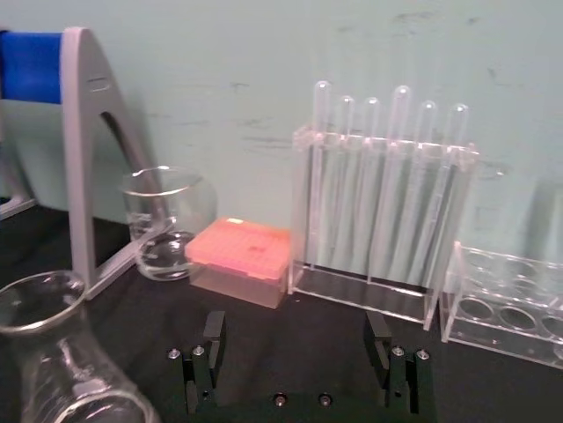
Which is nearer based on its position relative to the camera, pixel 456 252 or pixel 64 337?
pixel 64 337

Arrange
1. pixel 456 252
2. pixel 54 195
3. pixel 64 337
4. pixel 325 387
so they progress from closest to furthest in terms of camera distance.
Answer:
pixel 64 337, pixel 325 387, pixel 456 252, pixel 54 195

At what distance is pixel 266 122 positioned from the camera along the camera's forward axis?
393mm

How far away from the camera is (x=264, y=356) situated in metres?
0.320

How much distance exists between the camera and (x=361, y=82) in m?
0.339

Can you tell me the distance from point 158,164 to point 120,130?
0.276ft

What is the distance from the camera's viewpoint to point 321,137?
12.93 inches

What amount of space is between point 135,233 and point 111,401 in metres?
0.212

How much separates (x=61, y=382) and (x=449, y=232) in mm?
324

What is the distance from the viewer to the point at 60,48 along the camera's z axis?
335 mm

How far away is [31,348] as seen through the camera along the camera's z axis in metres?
0.165

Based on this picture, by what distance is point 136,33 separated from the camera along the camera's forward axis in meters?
0.401

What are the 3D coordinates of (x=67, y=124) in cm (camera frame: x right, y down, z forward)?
(-20.9, -8.6, 33.9)

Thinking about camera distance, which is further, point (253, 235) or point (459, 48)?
point (253, 235)

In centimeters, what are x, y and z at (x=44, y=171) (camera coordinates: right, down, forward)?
(-38.4, -6.6, 56.2)

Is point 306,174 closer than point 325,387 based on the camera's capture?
No

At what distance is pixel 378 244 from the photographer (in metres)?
0.406

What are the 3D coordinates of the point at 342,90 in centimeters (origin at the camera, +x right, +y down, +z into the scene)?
(6.4, -12.2, 34.9)

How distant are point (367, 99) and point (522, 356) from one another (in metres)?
0.284

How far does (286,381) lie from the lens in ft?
0.976

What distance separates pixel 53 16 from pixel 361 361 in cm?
53.6

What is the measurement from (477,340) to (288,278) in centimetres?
19.6

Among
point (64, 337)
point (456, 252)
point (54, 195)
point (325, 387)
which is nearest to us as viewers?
point (64, 337)
